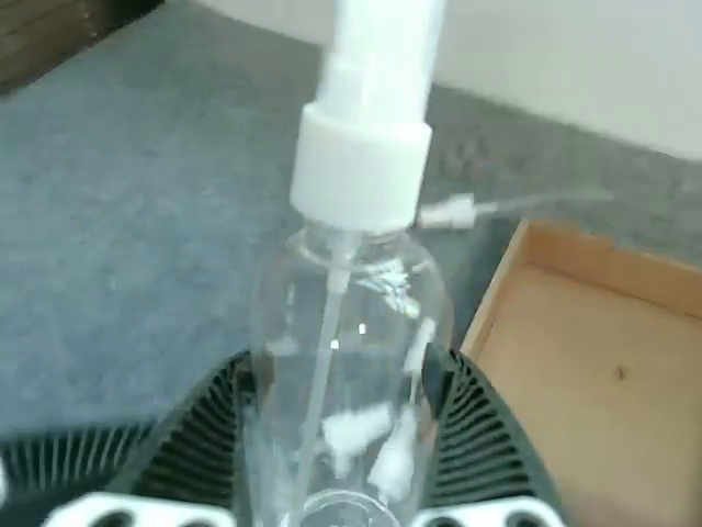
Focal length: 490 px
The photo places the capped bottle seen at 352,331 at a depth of 114 mm.
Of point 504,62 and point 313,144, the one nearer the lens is point 313,144.
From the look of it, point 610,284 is 317 mm from the camera.
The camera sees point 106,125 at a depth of 480 mm.
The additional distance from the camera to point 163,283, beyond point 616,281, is 50 mm.
